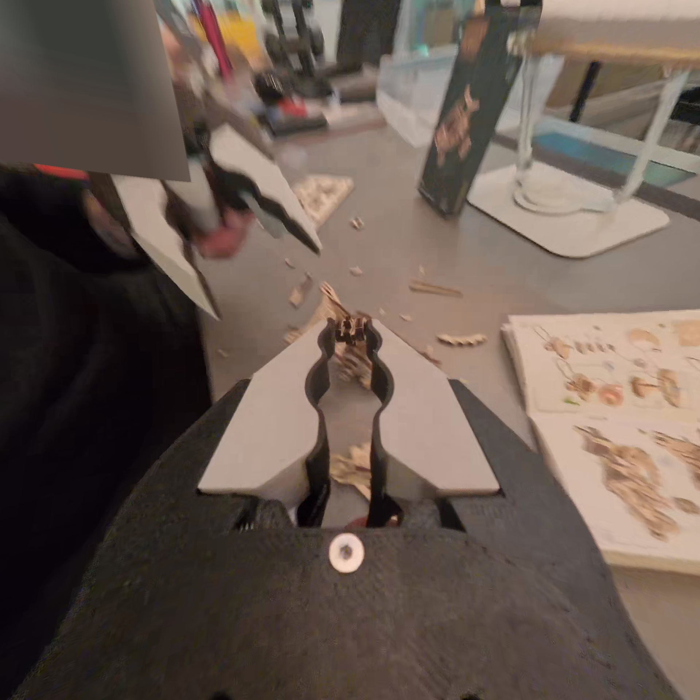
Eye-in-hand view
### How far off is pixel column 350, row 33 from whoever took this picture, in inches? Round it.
54 in

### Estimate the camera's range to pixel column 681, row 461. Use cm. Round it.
18 cm

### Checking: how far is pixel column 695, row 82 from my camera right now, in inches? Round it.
82 in

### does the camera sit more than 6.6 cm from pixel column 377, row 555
no

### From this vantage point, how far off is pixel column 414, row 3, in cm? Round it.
370 cm

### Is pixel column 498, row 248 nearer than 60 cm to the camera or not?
yes

